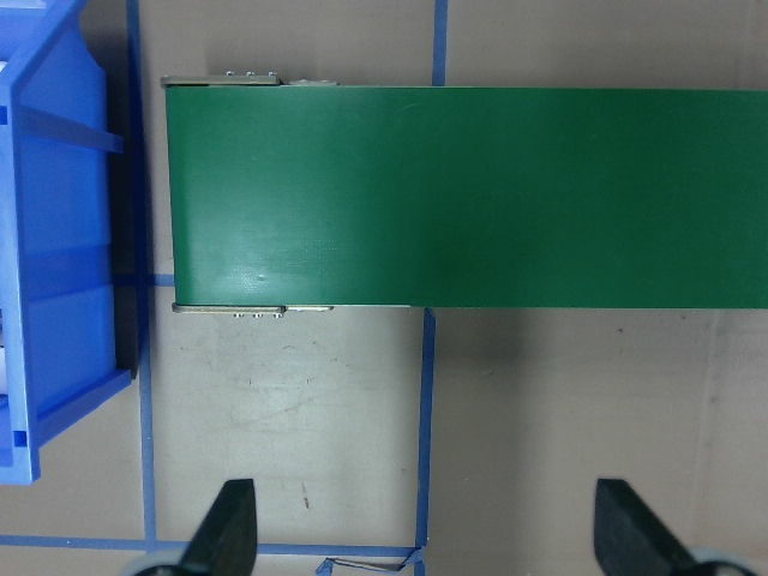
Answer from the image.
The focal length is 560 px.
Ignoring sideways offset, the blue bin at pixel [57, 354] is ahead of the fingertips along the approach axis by 21.4 cm.
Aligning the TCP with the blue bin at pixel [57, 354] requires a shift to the left.
